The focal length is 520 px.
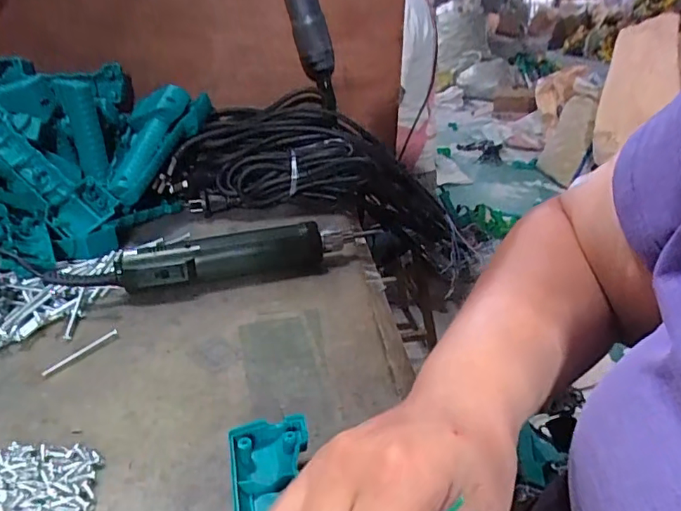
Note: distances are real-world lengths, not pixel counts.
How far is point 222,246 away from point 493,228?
5.723ft

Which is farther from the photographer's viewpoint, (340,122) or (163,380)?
(340,122)

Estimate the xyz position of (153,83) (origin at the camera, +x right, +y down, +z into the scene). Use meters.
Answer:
(-0.293, -0.269, 0.812)

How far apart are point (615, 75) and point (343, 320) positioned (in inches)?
83.72

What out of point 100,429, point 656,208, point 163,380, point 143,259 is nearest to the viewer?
point 656,208

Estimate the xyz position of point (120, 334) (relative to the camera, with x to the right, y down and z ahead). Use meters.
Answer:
(-0.177, 0.064, 0.415)

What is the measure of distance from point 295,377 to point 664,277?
23.2 centimetres

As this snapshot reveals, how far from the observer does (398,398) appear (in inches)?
13.69

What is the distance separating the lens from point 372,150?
25.25 inches

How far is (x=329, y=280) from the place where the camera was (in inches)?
19.00

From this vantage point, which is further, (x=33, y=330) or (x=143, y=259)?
(x=143, y=259)

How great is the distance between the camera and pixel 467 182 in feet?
9.306

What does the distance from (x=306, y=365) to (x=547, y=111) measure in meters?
2.614

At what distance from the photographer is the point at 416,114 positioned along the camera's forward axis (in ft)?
3.770

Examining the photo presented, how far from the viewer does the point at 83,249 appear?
50.3cm

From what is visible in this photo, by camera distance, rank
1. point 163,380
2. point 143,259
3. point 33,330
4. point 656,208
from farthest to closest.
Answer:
point 143,259, point 33,330, point 163,380, point 656,208

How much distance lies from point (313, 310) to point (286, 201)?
0.734 feet

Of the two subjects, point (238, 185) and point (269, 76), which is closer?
point (238, 185)

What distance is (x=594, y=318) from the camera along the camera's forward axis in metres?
0.323

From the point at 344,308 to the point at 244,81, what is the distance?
1.332 feet

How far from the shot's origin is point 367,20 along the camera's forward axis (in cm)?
56.9

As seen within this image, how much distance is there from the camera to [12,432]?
323 millimetres

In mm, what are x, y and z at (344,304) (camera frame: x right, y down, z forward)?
(3, 42, 446)
